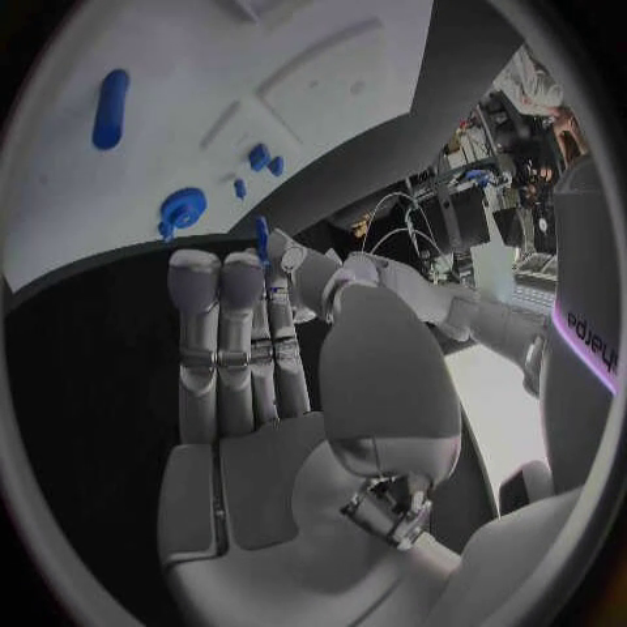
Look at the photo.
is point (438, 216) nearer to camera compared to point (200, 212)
no
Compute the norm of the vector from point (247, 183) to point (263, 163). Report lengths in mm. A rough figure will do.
81
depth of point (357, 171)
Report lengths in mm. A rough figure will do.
351
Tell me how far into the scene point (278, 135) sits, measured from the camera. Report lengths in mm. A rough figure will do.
158
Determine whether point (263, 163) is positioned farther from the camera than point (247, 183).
no
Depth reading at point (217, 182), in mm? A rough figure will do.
185
